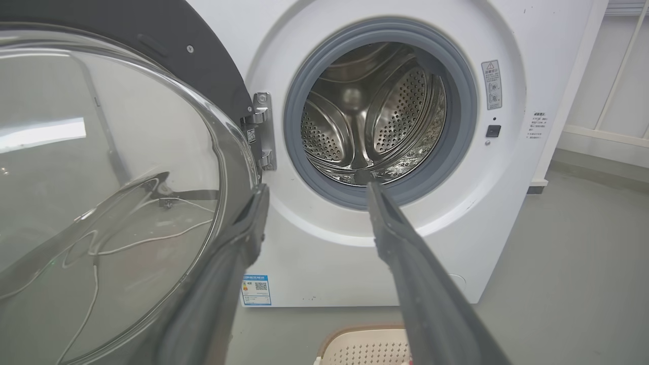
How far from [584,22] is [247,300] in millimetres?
857

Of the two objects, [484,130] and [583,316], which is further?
[583,316]

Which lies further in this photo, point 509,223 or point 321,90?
point 321,90

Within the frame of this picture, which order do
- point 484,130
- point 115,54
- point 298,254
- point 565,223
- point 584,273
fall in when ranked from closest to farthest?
point 115,54
point 484,130
point 298,254
point 584,273
point 565,223

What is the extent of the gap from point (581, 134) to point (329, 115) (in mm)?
1680

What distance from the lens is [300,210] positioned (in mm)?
523

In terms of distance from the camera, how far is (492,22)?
36.7 centimetres

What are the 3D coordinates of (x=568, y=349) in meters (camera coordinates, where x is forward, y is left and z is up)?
(0.550, -0.586, -0.414)

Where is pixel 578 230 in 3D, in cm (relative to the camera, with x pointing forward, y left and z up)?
(93.7, -101.1, -21.4)

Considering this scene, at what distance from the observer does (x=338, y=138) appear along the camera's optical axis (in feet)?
2.76

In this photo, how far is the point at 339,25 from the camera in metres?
0.38

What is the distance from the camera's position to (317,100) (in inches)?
30.83

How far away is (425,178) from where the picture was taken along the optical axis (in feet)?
1.64

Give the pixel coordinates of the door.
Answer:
(102, 178)

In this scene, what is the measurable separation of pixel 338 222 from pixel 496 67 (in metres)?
0.40

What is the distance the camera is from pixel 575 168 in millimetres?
1369

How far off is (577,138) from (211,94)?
6.776ft

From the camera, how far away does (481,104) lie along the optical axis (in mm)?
429
